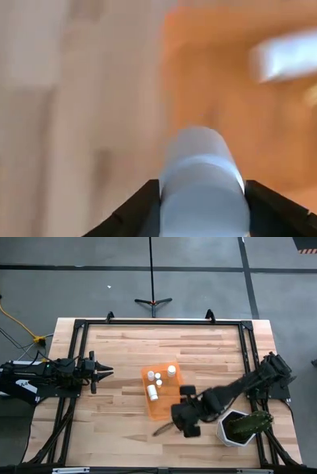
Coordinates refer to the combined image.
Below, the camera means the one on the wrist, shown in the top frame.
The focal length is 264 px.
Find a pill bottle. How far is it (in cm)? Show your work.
Pixel: (202, 198)
Opposite edges: (161, 194), (244, 192)
Apparent size = √((244 - 161)² + (194 - 192)²) = 83 px
Physical size ≈ 2.9 cm
Distance = focal length · physical size / apparent size = 264 · 2.9 / 83 = 9.2 cm
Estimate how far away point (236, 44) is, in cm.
26.0
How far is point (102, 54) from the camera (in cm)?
24.4
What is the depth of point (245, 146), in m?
0.262
